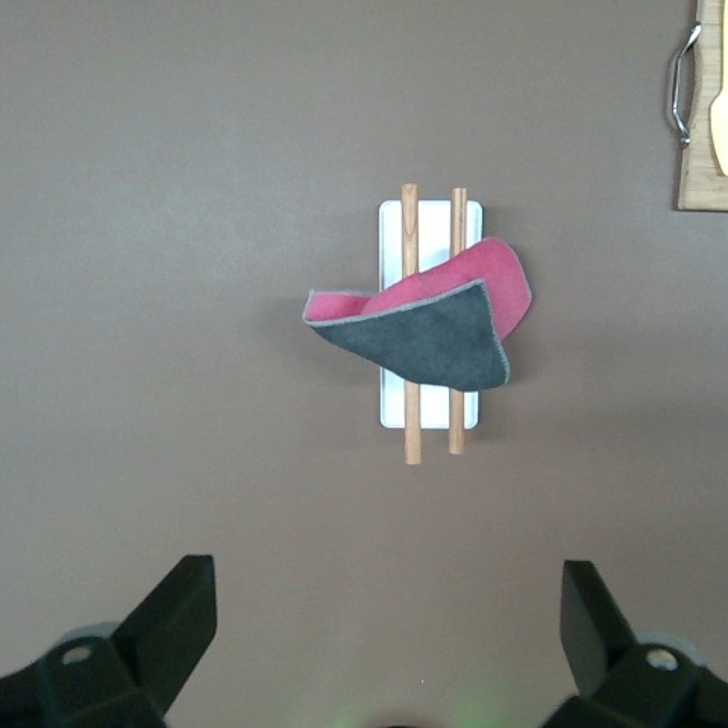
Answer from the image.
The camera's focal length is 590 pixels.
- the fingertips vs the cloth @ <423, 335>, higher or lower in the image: lower
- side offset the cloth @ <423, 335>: right 0.006 m
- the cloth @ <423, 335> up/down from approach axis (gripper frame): up 0.062 m
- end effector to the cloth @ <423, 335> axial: 0.345 m
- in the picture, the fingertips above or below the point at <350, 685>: above
